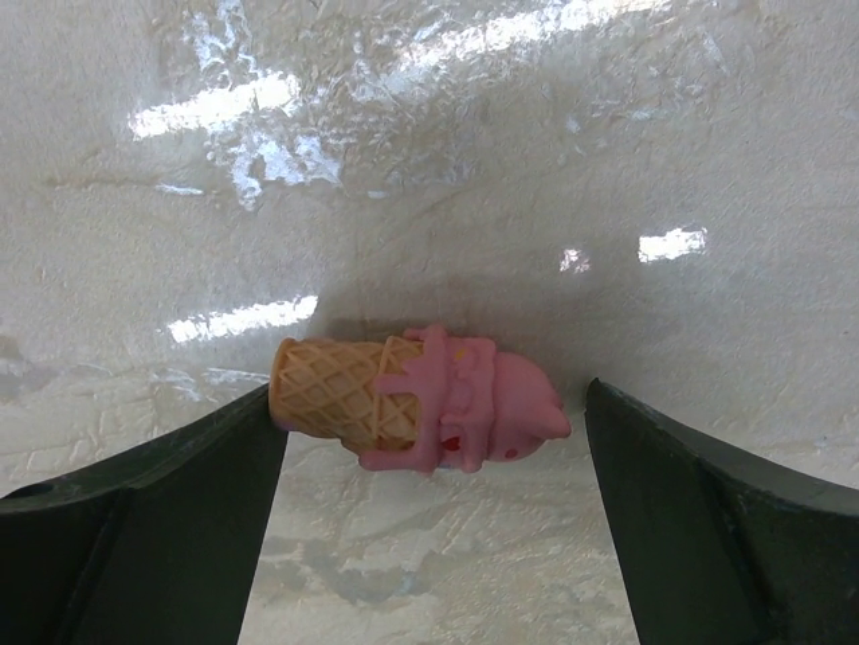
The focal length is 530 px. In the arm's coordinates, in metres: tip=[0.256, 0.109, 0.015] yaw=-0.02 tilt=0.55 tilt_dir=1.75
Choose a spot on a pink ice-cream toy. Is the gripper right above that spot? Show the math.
Pink ice-cream toy: pixel (427, 399)
Going straight down, the gripper lands at: (435, 394)
Error right in the image ≈ 0.002 m
Error up in the image ≈ 0.013 m
Image right, in the arm's axes = (cos(yaw), sin(yaw)) = (cos(-0.02), sin(-0.02)) = (1.000, -0.020)
Image up, in the arm's axes = (-sin(yaw), cos(yaw)) = (0.020, 1.000)
Move = error right × image right + error up × image up = 0.002 × (1.000, -0.020) + 0.013 × (0.020, 1.000) = (0.002, 0.013) m
Target = tip + move = (0.256, 0.109) + (0.002, 0.013) = (0.258, 0.122) m
Distance to move = √(0.002² + 0.013²) = 0.013 m
Lined up (within 0.02 m)? 0.013 < 0.02, so yes
